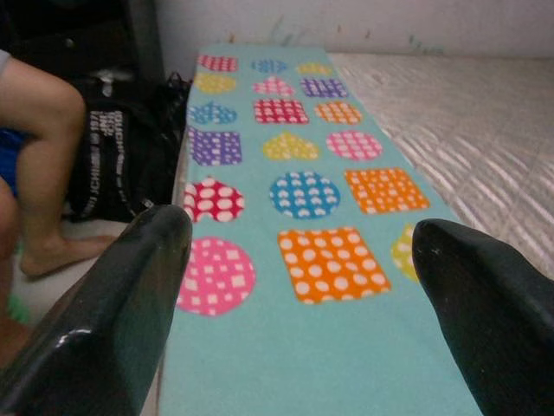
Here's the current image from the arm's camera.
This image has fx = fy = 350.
Prompt: Would you say the point at (407, 76) or the point at (276, 121) is farther from the camera?
Response: The point at (407, 76) lies farther out.

Prompt: what is distance of the point at (545, 107) to the camera
I need it in mm.
Response: Approximately 1083 millimetres.

Prompt: Between the point at (383, 102) and the point at (391, 336), which is nearer the lens?
Response: The point at (391, 336), it seems.

Prompt: Order the point at (203, 161) and the point at (538, 131) by distance to the camera: which is closest?
Response: Closer: the point at (203, 161)

